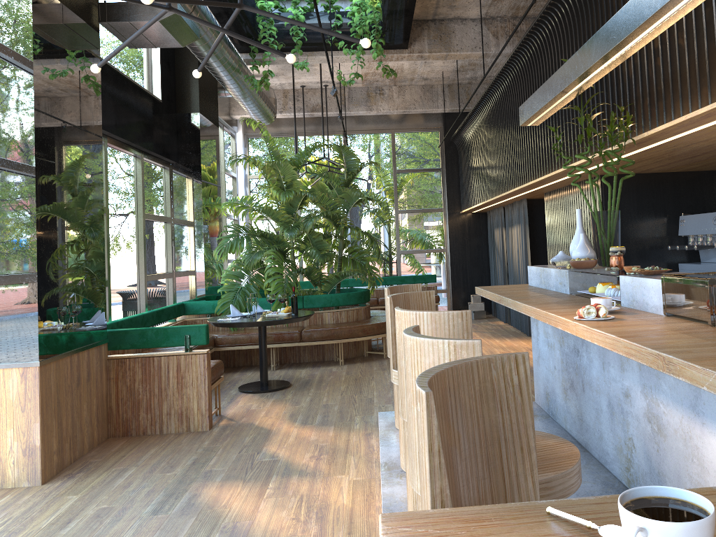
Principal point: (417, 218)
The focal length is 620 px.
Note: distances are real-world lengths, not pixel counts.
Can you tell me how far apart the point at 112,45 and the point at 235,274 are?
309 centimetres

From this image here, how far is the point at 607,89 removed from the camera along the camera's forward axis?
469 centimetres

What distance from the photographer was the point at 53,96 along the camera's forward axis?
169 inches

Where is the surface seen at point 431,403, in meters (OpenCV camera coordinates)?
(0.03, 0.35, 1.16)

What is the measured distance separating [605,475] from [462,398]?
2.26m

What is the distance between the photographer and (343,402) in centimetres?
571

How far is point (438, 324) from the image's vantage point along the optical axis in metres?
2.58

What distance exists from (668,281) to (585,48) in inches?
57.9

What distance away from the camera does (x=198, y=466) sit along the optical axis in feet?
13.6

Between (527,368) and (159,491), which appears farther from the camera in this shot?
(159,491)

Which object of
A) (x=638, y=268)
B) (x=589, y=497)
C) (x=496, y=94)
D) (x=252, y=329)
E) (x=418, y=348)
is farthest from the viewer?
(x=496, y=94)

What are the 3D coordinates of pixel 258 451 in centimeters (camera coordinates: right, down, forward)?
(-112, 165, 440)

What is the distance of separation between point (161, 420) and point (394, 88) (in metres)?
8.02

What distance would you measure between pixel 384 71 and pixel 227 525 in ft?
19.1

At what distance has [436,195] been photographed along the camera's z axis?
12.5m

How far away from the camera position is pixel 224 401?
235 inches

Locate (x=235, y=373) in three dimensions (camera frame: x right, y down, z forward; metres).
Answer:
(-2.16, 1.84, 7.37)

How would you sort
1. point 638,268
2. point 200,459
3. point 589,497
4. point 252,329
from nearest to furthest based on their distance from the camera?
1. point 589,497
2. point 638,268
3. point 200,459
4. point 252,329

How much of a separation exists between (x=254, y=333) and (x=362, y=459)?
3.63 metres

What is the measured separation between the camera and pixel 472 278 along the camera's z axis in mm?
12262

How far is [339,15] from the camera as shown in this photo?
790cm

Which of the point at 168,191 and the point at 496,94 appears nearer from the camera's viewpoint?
the point at 168,191

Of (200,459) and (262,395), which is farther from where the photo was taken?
(262,395)
